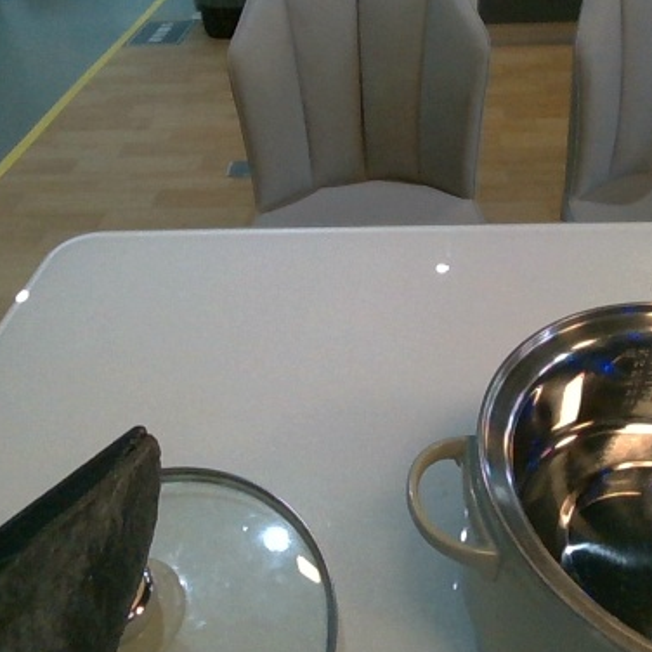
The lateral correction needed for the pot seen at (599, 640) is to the right.
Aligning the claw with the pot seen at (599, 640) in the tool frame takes 3 in to the right and 7 in down.
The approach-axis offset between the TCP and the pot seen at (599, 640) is 4 in.
